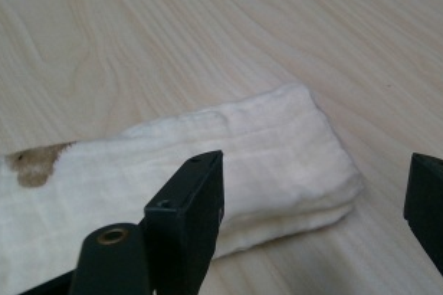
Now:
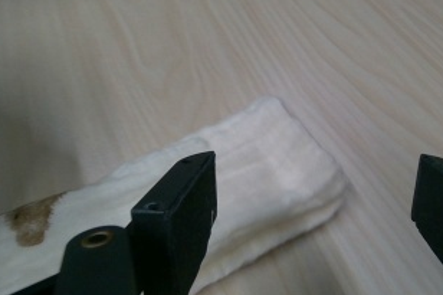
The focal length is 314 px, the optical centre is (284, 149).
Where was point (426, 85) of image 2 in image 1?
[352, 57]
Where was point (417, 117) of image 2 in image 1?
[345, 89]
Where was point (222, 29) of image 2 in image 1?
[133, 17]
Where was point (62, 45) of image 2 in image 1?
out of view
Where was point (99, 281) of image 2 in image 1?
on the gripper
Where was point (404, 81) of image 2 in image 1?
[330, 55]
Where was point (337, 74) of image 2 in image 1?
[261, 53]
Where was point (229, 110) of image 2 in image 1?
[147, 102]
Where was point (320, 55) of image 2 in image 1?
[242, 36]
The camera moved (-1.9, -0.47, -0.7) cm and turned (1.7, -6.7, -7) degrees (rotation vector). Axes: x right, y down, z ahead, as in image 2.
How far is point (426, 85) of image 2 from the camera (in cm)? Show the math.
Match in image 1: (352, 57)
Lens distortion: small
Without the rotation = (352, 57) rotated by (-1.7, 6.7, 7) degrees = (401, 75)
Shift in x = 401 - 426 = -25 px
Pixels from centre = 401 - 284 = 117 px
Depth = (focal length * move right - pixels from centre * move ahead) / shift = (314 * (-1.9) - 117 * (-0.7)) / (-25) = (-596.6 - (-81.9)) / (-25) = -514.7 / (-25) = 20.6 cm
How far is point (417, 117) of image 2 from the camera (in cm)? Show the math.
Match in image 1: (345, 89)
Lens distortion: small
Without the rotation = (345, 89) rotated by (-1.7, 6.7, 7) degrees = (390, 107)
Shift in x = 390 - 417 = -27 px
Pixels from centre = 390 - 284 = 106 px
Depth = (focal length * move right - pixels from centre * move ahead) / shift = (314 * (-1.9) - 106 * (-0.7)) / (-27) = (-596.6 - (-74.2)) / (-27) = -522.4 / (-27) = 19.3 cm
